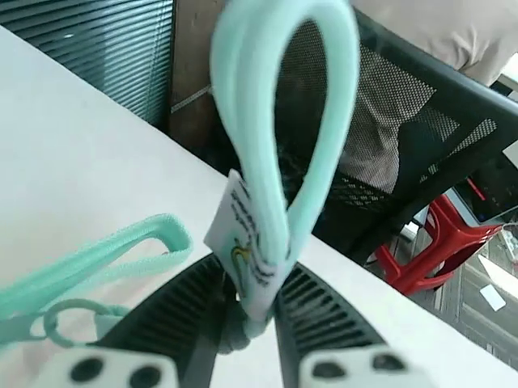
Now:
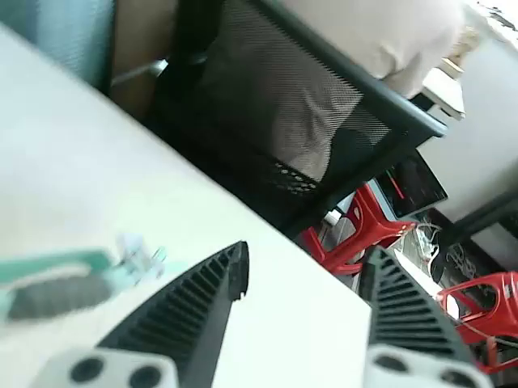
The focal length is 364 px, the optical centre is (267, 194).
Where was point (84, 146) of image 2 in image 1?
[135, 216]
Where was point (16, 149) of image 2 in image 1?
[72, 231]
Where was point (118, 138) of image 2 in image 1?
[166, 201]
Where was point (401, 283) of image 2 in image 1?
on the gripper
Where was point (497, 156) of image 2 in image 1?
out of view
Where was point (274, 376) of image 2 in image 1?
out of view
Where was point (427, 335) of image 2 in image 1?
on the gripper
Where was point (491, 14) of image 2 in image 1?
out of view
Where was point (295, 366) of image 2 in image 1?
out of view
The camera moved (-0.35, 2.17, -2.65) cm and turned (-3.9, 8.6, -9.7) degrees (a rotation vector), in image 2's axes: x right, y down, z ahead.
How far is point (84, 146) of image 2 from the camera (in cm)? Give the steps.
In image 1: (135, 216)
Lens distortion: small
Corrected for the turn = (135, 216) rotated by (3.9, -8.6, 9.7) degrees = (69, 163)
Parallax in y = 163 − 146 = 17 px
Pixels from centre = 163 − 194 = -31 px
Depth = (focal length × move down − pixels from centre × move ahead) ÷ parallax = (364 × 2.17 − (-31) × (-2.65)) ÷ 17 = (789.88 − 82.15) ÷ 17 = 707.73 ÷ 17 = 41.6 cm
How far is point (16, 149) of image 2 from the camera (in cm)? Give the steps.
In image 1: (72, 231)
Lens distortion: small
Corrected for the turn = (72, 231) rotated by (3.9, -8.6, 9.7) degrees = (-6, 167)
Parallax in x = -6 − 16 = -22 px
Pixels from centre = -6 − 267 = -273 px
Depth = (focal length × move right − pixels from centre × move ahead) ÷ parallax = (364 × (-0.35) − (-273) × (-2.65)) ÷ (-22) = (-127.4 − 723.45) ÷ (-22) = -850.85 ÷ (-22) = 38.7 cm
